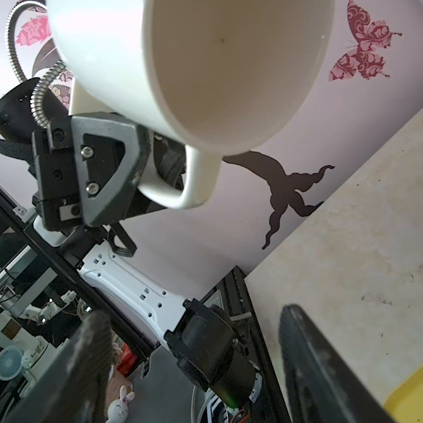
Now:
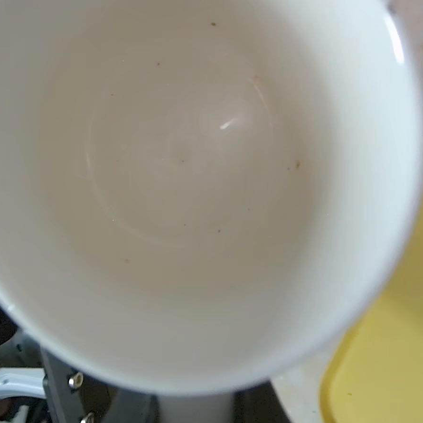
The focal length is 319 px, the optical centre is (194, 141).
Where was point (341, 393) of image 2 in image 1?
[409, 416]
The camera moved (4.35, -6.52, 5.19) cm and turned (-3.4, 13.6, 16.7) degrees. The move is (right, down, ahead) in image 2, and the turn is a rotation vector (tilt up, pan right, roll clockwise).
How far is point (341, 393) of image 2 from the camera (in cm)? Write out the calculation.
Same point in image 1: (409, 416)
Lens distortion: small, but non-square pixels can throw off triangulation
Estimated depth ≈ 32.0 cm
